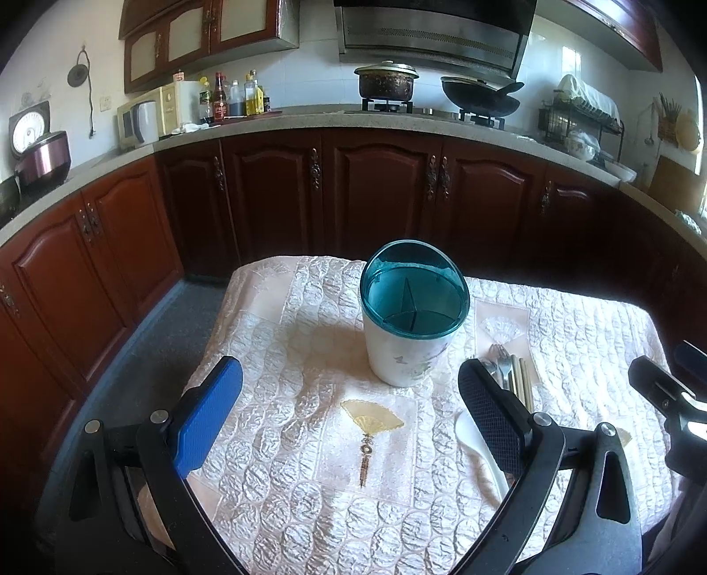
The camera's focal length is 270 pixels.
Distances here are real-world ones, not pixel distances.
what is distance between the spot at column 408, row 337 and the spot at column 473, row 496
My estimate is 19.2 cm.
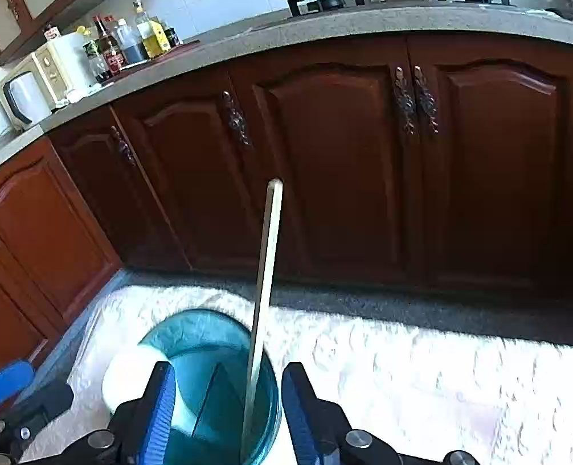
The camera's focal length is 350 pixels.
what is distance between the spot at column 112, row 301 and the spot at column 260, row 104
My estimate is 56.3 cm.
